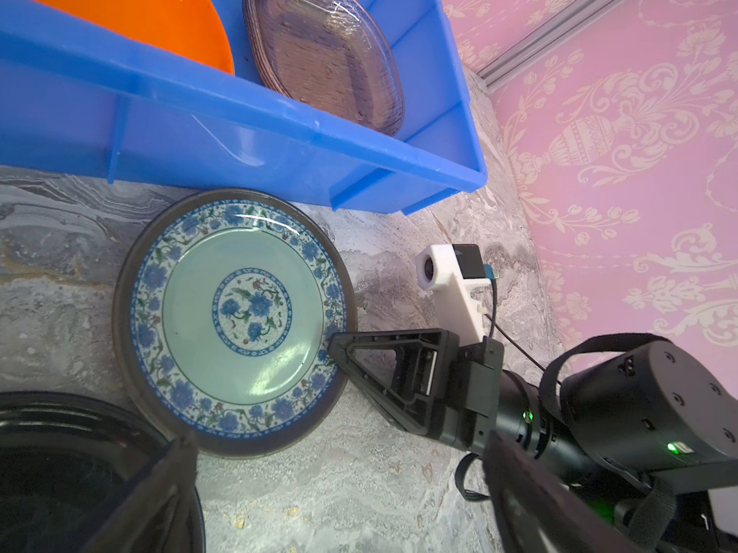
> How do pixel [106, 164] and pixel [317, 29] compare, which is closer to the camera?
Pixel [106, 164].
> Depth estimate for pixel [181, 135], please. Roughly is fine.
13cm.
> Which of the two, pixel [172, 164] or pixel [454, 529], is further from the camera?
Pixel [454, 529].
